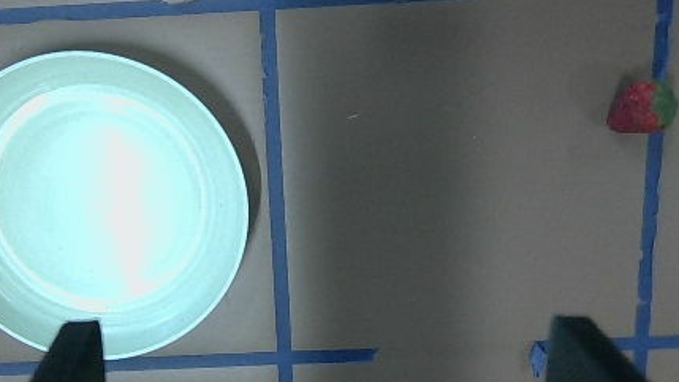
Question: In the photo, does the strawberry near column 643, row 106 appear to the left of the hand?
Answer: no

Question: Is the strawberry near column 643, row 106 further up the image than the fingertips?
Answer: yes

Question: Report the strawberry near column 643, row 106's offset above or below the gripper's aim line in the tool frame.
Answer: up by 1.2 cm

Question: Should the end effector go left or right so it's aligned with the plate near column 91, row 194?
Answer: left

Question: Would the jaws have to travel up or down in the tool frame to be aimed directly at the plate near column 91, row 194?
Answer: down

